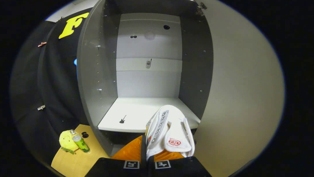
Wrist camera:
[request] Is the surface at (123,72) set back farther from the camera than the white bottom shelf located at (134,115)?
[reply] yep
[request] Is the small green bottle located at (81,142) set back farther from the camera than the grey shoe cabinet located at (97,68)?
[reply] yep
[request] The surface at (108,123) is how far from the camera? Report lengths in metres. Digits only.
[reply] 0.248
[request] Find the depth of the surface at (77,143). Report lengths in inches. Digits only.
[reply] 10.3
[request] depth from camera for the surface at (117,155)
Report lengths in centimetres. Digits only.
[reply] 7.1
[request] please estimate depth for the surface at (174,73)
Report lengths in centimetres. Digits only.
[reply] 50.0
